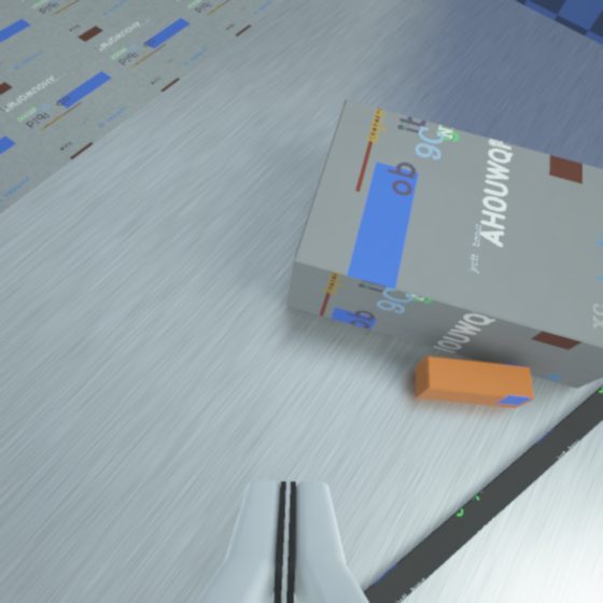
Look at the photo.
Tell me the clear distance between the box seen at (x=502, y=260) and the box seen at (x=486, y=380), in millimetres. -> 4 millimeters
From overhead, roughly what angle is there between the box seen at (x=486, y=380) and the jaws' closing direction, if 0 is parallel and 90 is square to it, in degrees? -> 3°
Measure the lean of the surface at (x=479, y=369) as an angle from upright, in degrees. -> 90°
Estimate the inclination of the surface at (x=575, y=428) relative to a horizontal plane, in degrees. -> 0°
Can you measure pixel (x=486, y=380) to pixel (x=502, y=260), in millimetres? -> 59 millimeters
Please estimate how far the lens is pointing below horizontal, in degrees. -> 64°
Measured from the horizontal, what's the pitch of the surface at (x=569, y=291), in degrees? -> 0°
